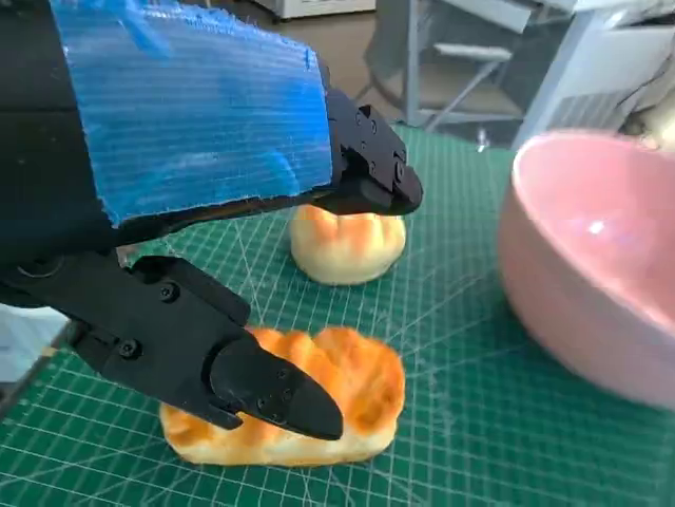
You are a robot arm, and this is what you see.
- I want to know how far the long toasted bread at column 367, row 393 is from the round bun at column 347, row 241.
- 100 millimetres
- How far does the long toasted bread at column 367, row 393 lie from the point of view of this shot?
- 176 millimetres
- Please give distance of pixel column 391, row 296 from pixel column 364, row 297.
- 19 millimetres
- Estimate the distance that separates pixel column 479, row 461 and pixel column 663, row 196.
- 244 millimetres
